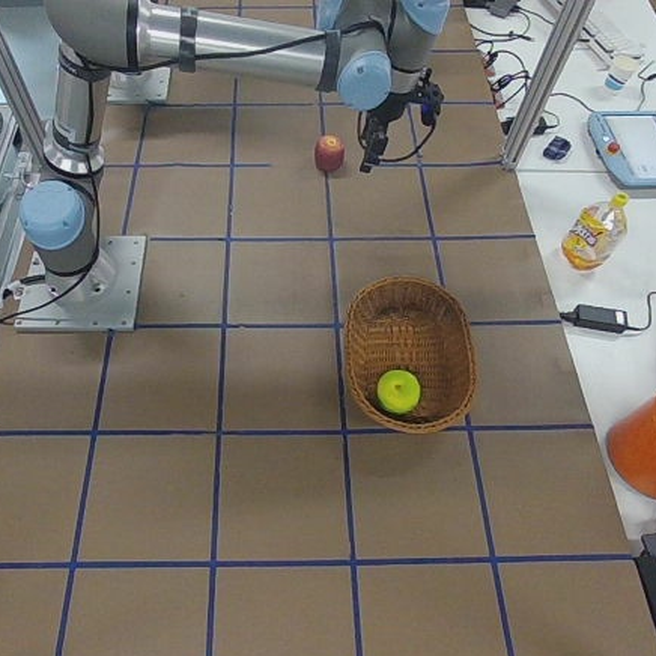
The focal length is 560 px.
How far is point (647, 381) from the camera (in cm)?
119.7
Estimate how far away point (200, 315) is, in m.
1.20
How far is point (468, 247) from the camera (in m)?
1.28
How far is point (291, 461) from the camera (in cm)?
103.5
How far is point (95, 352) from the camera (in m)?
1.15
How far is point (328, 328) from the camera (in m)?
1.18
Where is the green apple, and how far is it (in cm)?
(399, 391), 101.0 cm
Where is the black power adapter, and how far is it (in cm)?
(601, 318), 125.5 cm
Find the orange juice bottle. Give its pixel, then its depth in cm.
(598, 226), 126.4 cm
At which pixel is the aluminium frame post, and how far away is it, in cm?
(569, 32), 110.2 cm
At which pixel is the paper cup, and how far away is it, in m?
(625, 65), 1.632 m
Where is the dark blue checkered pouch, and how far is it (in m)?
(557, 148), 1.520 m
